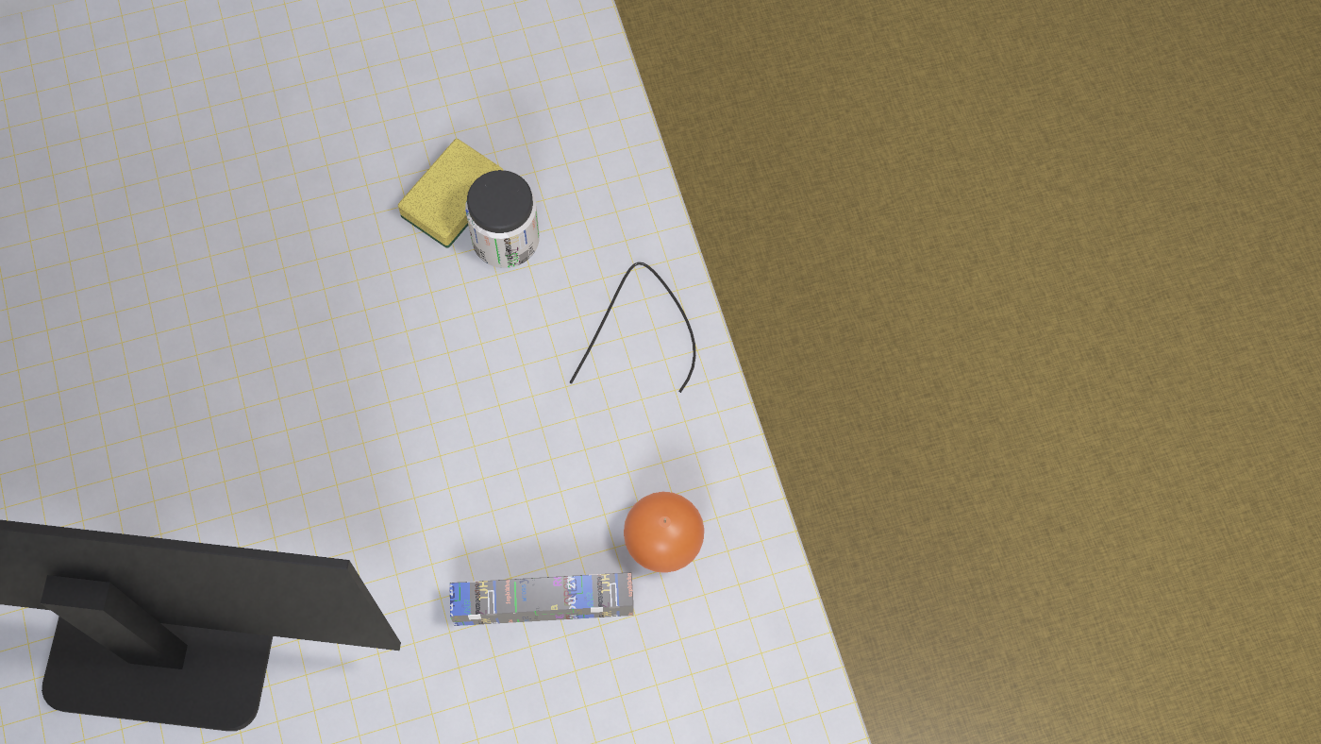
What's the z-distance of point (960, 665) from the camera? 2.44 meters.
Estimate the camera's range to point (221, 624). 1.54 meters.
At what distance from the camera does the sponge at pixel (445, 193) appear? 1.83 meters.
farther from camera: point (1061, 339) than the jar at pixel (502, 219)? Yes.
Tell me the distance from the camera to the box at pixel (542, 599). 1.65 meters.
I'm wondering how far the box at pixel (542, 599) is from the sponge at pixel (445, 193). 0.48 meters.
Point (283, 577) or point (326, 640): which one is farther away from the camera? Point (326, 640).
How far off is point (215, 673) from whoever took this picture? 1.65 meters.
